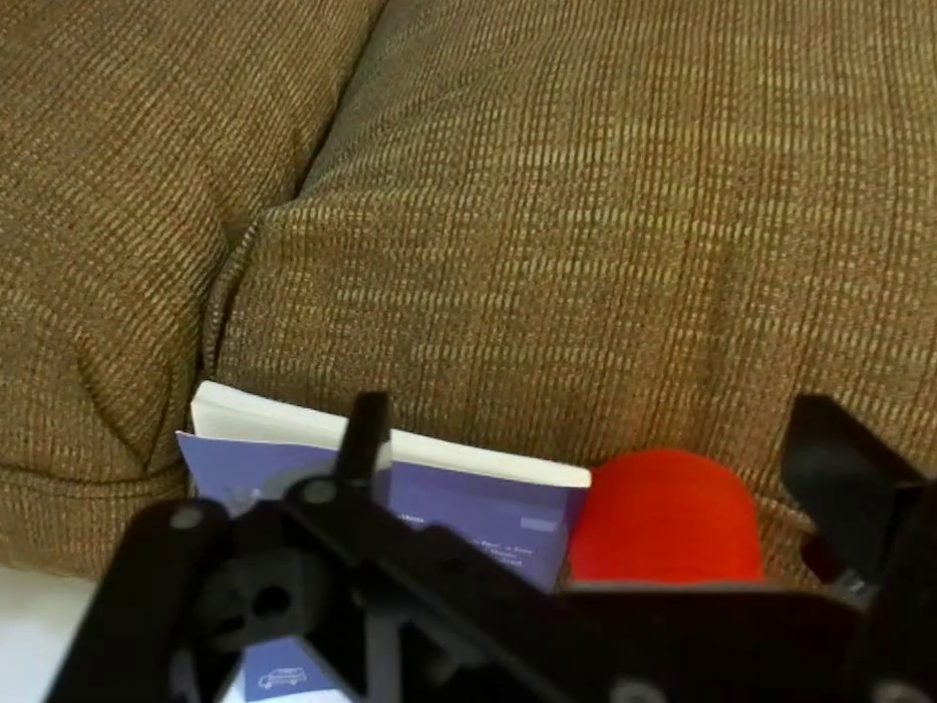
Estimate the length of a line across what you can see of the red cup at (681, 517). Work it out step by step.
True span: about 6.7 cm
Edges: (580, 517), (757, 517)
Span in pixels = 757 - 580 = 177 px
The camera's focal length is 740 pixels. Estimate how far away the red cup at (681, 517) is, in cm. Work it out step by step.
Distance = focal length * true span / span in pixels = 740 * 6.7 / 177 = 28.0 cm
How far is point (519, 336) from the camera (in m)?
0.295
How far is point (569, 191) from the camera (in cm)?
30.0
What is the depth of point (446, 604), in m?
0.084
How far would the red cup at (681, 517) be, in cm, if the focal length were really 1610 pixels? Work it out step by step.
Distance = focal length * true span / span in pixels = 1610 * 6.7 / 177 = 60.9 cm
